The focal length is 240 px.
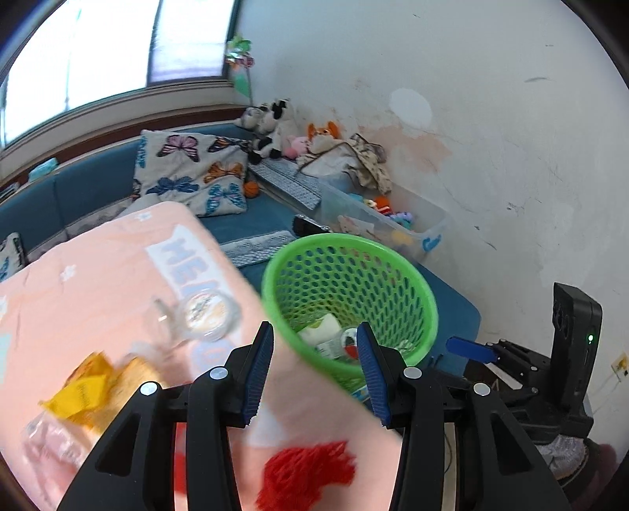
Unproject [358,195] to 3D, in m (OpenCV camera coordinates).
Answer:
(0.186, -0.298, 0.969)

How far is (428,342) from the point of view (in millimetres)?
294

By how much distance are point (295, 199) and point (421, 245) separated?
59.1 cm

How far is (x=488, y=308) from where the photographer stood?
77.5 centimetres

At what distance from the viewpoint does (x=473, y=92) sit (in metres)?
0.525

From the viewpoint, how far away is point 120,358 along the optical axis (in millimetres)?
208

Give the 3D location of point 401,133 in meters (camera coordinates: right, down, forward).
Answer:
(0.348, -0.532, 0.808)

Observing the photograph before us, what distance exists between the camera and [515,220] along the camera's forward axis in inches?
23.83

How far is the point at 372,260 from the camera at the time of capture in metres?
0.452

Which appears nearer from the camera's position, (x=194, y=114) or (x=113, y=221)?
(x=113, y=221)

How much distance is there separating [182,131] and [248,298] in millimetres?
1198

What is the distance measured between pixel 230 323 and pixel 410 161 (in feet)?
2.895

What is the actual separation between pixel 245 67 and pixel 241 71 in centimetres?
13.8

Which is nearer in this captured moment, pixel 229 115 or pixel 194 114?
pixel 194 114

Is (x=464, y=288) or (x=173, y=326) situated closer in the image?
(x=173, y=326)

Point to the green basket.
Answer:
(393, 256)

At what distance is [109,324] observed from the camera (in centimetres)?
23.5

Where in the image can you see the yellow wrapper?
(85, 389)

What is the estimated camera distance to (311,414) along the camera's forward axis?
21.6 centimetres
